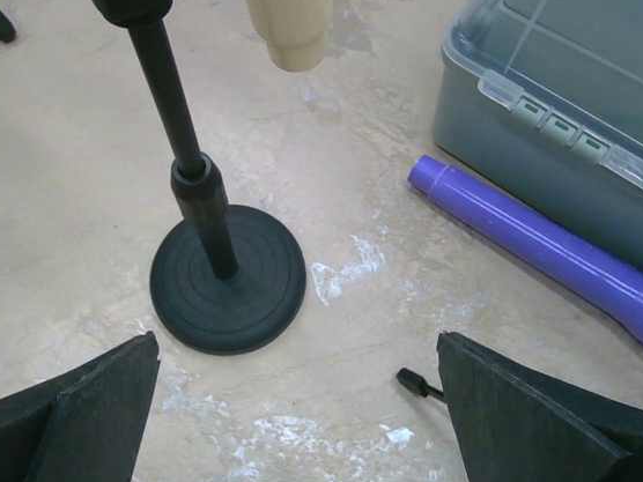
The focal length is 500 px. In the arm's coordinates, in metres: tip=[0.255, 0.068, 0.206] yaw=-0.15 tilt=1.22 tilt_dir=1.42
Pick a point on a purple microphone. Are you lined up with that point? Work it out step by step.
Purple microphone: pixel (569, 262)
Spot straight below the gripper: (295, 421)
Gap right in the image ≈ 0.189 m
Gap up in the image ≈ 0.097 m
Image right, in the arm's axes = (cos(yaw), sin(yaw)) = (cos(-0.15), sin(-0.15)) = (0.989, -0.149)
Image up, in the arm's axes = (-sin(yaw), cos(yaw)) = (0.149, 0.989)
Move = gap right × image right + gap up × image up = 0.189 × (0.989, -0.149) + 0.097 × (0.149, 0.989) = (0.201, 0.068) m
Goal = tip + move = (0.255, 0.068) + (0.201, 0.068) = (0.456, 0.136) m
Length of the move = √(0.201² + 0.068²) = 0.212 m
Lined up (within 0.02 m)? 0.212 ≥ 0.02, so no
